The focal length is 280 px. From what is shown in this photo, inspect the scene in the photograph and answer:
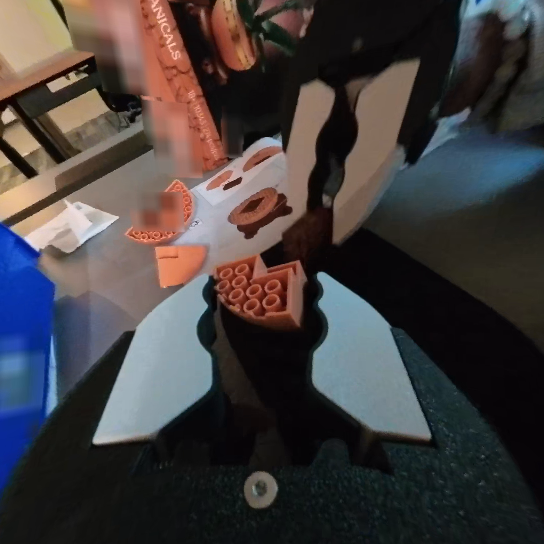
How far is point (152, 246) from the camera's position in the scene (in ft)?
0.960

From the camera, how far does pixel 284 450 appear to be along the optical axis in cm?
13.7

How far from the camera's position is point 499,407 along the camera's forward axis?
4.63 inches

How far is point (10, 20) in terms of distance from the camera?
10.539 feet

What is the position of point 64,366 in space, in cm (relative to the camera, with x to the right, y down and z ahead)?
(-16.9, 7.7, 21.3)

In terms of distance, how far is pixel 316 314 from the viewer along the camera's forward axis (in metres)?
0.101

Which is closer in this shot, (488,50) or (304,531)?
(304,531)

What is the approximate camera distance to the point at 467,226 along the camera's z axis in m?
0.207

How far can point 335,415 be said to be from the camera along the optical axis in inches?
2.54

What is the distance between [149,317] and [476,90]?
0.234m

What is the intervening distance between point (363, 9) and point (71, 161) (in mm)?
615

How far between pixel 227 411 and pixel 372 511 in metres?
0.129

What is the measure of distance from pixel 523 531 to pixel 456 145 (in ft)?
0.995

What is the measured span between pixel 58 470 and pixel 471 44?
0.266m

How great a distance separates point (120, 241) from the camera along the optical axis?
317 mm

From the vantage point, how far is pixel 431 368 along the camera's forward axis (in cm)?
7.7

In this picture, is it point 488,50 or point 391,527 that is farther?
point 488,50

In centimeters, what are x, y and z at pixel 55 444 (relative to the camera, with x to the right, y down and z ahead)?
(-4.7, 3.8, 5.6)

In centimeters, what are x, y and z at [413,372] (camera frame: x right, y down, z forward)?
(3.8, 2.8, 7.6)

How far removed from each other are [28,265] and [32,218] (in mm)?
246

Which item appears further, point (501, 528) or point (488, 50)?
point (488, 50)
